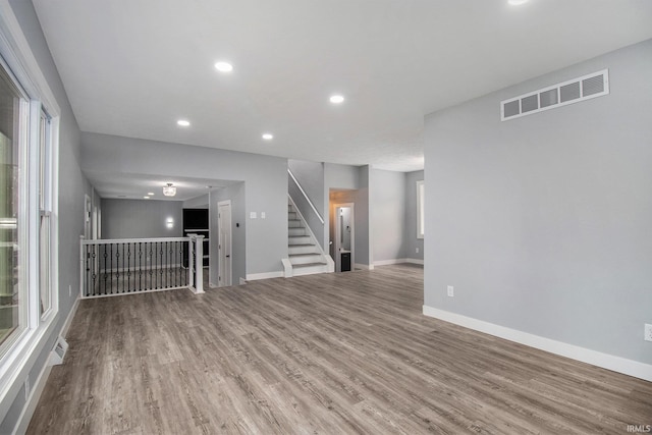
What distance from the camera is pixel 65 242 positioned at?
363cm

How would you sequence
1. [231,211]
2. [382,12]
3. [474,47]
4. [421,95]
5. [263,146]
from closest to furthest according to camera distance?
[382,12], [474,47], [421,95], [263,146], [231,211]

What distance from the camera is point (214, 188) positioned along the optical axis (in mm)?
8523

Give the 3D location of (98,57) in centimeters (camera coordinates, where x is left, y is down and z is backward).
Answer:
(208, -146, -285)

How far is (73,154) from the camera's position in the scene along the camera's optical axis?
432cm

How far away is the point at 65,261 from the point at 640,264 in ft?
18.8

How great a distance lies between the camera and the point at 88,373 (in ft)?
8.91

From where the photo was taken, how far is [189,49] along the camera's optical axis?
271 cm

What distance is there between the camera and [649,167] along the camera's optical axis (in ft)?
8.27

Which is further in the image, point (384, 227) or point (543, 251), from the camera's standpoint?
point (384, 227)

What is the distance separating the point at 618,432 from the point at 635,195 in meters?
1.82

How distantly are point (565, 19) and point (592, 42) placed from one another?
0.51 meters

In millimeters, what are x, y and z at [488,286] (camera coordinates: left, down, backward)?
(-1871, 798, -3598)

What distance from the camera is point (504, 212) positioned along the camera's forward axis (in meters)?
3.47

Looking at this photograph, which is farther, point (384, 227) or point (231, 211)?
point (384, 227)

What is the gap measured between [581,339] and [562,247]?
855mm

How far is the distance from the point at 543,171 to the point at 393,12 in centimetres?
218

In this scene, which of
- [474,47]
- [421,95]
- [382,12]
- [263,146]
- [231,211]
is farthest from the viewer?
[231,211]

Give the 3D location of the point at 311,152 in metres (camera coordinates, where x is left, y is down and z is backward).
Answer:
(0.32, -1.41, -6.75)

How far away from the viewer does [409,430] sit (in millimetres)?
1935

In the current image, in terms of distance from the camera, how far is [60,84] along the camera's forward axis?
326 centimetres

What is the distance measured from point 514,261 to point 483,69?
201 centimetres

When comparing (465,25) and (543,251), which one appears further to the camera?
(543,251)
